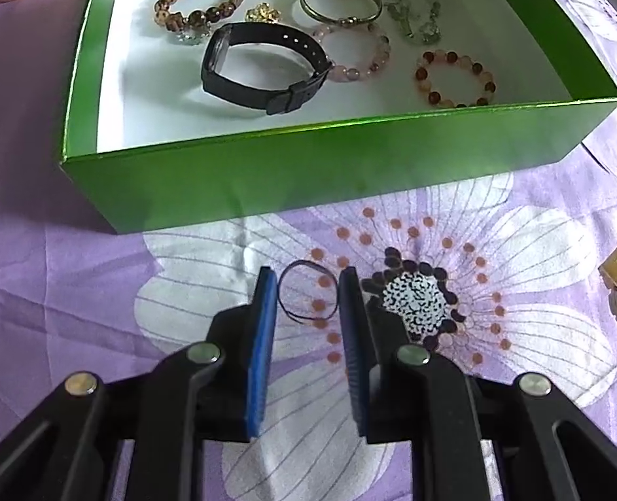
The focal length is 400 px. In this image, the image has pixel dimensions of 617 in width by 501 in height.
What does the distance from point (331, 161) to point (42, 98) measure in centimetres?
19.2

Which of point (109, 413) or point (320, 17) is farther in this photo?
point (320, 17)

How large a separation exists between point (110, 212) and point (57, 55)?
152 mm

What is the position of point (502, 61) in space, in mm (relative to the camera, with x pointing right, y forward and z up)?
(148, 252, 136)

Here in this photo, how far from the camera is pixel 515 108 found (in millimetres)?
146

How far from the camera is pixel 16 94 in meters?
0.199

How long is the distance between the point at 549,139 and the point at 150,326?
22.7cm

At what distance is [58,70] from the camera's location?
20.9 cm

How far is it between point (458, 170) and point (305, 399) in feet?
0.454

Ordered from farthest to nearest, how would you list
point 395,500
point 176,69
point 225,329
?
point 176,69 > point 395,500 > point 225,329

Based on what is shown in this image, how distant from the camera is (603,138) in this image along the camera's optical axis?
0.249 metres

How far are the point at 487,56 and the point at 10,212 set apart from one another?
0.335 meters

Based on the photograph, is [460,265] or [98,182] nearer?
[98,182]

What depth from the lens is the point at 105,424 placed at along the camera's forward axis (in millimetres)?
70

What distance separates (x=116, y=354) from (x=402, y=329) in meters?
0.136

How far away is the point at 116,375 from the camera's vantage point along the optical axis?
16.5cm

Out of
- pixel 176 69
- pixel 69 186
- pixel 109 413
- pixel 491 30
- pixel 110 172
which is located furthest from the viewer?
pixel 491 30

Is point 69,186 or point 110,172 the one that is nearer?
point 110,172

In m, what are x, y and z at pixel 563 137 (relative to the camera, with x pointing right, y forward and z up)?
(0.147, 0.190, 0.058)

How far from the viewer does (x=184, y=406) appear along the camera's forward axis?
0.230 ft

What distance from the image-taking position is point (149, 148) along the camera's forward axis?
12.2 cm

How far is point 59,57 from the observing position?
21.2 centimetres

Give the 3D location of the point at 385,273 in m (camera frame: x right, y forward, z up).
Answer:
(0.038, 0.197, -0.012)
